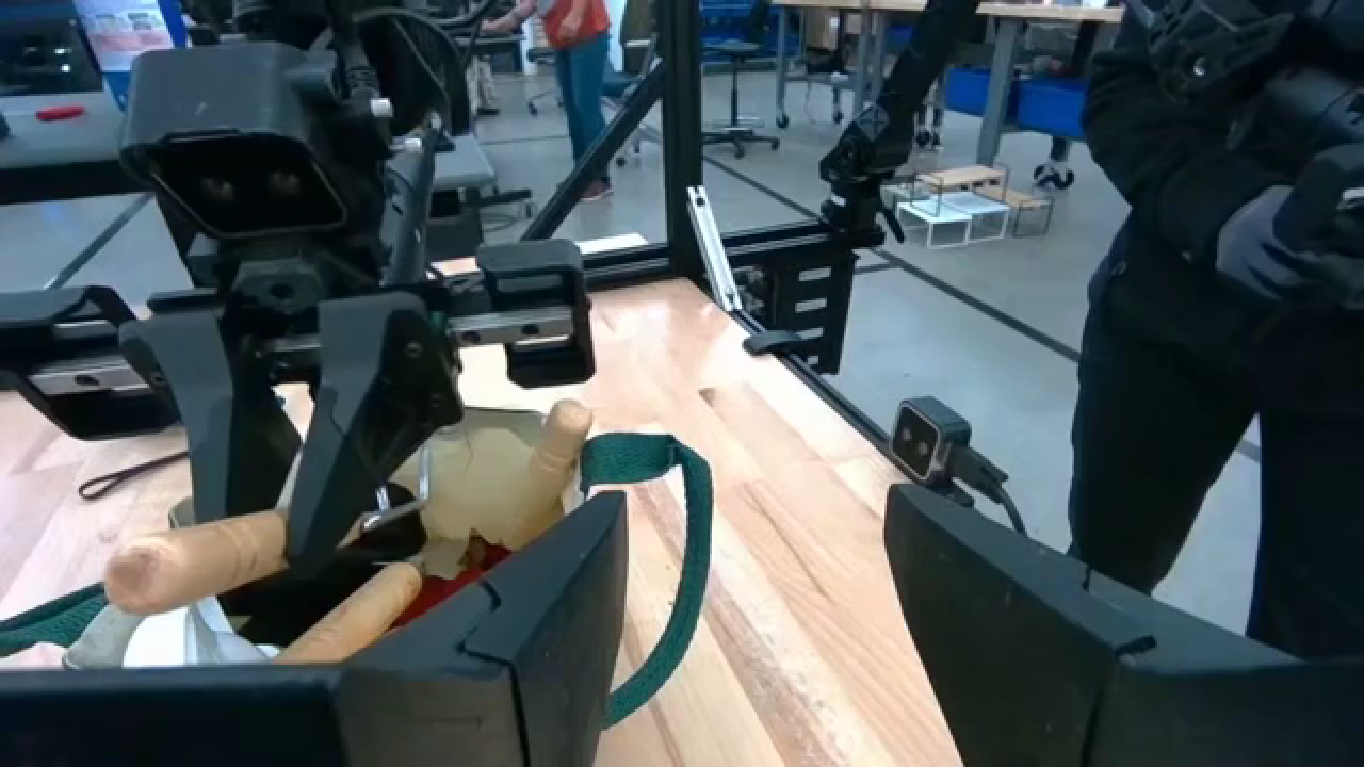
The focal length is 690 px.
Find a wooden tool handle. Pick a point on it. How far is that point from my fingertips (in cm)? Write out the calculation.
Where the fingertips would meet: pixel (752, 511), depth ≈ 11.0 cm
Wooden tool handle: pixel (192, 563), depth ≈ 14.2 cm
Ahead = object depth - fingertip depth = 14.2 - 11.0 = 3.2 cm
Right of the fingertips ≈ -11.3 cm
Down from the fingertips ≈ 1.7 cm
Total distance = √(ahead² + right² + down²) = √(3.2² + (-11.3)² + 1.7²) = 11.9 cm
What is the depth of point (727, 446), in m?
0.53
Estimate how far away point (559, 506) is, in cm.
28.6
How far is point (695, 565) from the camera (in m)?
0.27
